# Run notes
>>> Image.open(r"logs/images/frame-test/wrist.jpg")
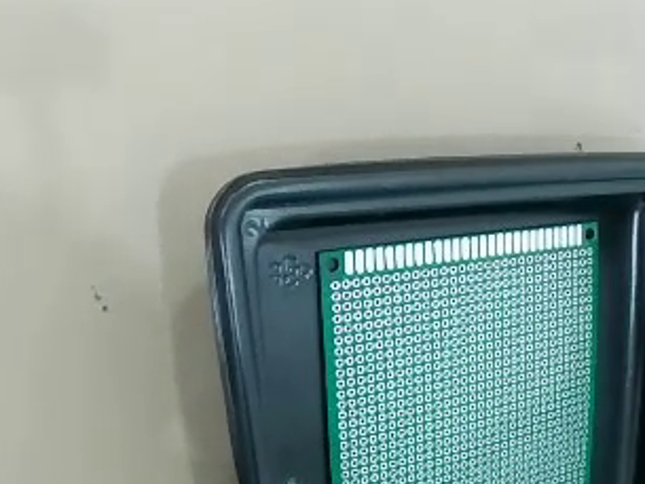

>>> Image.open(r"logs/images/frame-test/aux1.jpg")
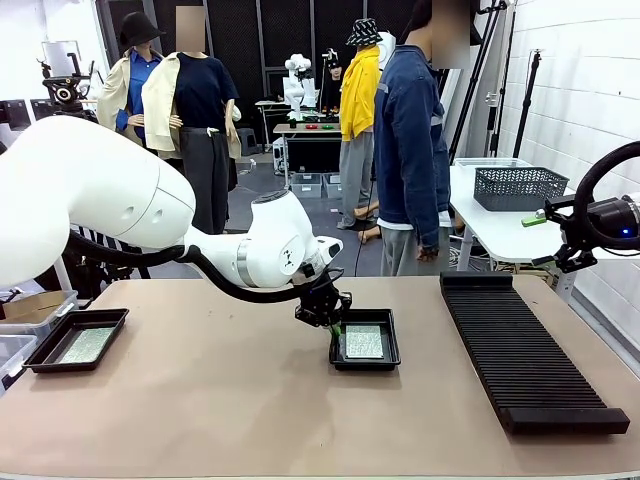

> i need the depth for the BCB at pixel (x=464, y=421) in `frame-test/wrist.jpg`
Approximately 6.9 inches.
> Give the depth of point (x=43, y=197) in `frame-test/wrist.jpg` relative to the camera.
It's about 5.4 inches away.
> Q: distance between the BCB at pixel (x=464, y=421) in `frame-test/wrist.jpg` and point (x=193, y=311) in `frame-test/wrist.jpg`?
Best guess: 2.8 inches.
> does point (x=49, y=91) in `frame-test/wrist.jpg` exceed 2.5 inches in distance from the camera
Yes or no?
Yes.
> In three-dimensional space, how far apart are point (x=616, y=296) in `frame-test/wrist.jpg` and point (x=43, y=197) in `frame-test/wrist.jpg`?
approx 5.6 inches
